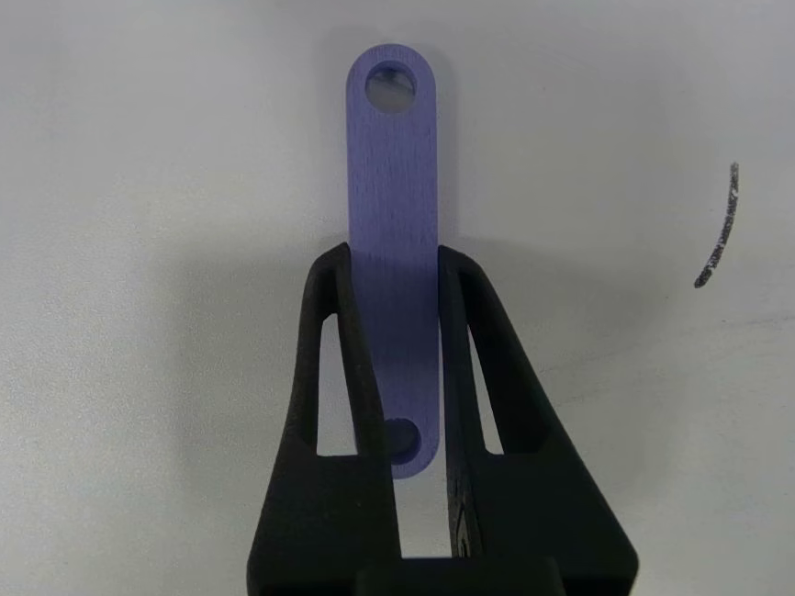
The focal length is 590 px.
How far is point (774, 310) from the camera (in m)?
0.126
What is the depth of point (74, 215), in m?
0.127
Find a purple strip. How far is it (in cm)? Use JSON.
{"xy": [387, 137], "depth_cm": 11.5}
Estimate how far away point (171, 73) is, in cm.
12.4
